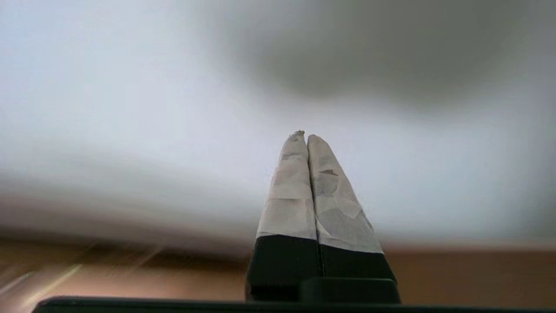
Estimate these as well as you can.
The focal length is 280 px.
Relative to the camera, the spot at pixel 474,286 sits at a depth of 0.651m.
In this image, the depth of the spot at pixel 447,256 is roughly 0.706m.
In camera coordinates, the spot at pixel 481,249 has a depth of 0.660m.
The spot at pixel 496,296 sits 0.622m from the camera.
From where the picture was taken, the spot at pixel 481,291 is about 0.641m away.
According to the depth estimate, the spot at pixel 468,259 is 0.675m from the camera.
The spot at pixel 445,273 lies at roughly 0.696m from the camera.
